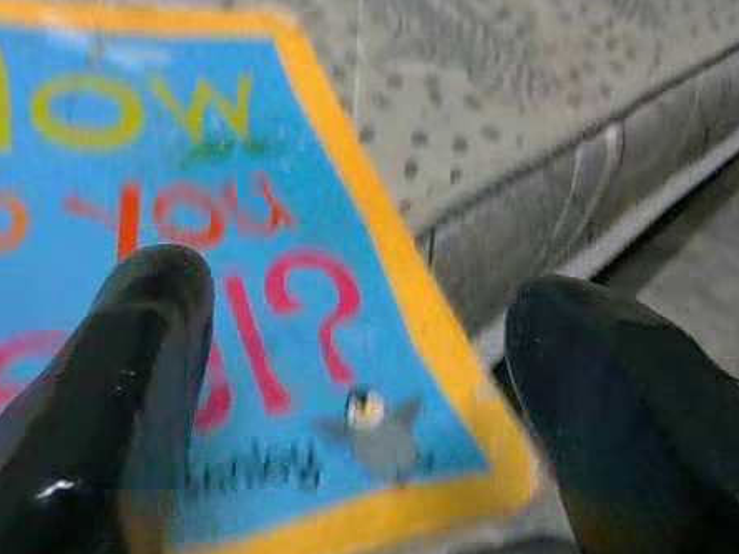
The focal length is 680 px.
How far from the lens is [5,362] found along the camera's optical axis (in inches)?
4.48

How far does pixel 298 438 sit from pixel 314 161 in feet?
0.28

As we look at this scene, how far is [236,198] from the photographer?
0.526 ft

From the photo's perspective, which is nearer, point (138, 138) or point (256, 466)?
point (256, 466)

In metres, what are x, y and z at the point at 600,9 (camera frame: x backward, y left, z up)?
(-0.387, -0.131, 0.153)

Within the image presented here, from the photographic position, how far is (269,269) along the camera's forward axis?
149mm

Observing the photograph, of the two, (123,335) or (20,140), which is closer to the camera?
(123,335)

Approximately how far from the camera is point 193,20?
208 millimetres

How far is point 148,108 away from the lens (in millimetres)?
171

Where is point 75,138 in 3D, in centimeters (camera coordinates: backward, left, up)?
(-15.3, 6.9, 3.3)

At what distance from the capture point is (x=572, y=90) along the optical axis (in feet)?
1.02

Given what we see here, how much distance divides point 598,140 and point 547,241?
0.06 metres

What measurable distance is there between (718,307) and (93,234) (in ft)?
3.12

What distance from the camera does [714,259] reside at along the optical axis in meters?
0.99

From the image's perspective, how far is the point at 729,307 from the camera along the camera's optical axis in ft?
3.07

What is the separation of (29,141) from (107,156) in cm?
1.7

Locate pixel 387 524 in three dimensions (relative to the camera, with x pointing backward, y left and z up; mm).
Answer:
(-116, -3, -42)

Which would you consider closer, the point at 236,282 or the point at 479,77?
the point at 236,282

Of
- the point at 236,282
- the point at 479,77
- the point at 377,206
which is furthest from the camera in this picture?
the point at 479,77

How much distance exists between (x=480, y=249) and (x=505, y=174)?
0.04 meters

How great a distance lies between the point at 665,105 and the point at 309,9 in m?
0.19

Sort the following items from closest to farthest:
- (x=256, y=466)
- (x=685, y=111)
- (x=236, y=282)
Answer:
(x=256, y=466)
(x=236, y=282)
(x=685, y=111)

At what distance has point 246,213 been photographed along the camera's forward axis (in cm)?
15.8
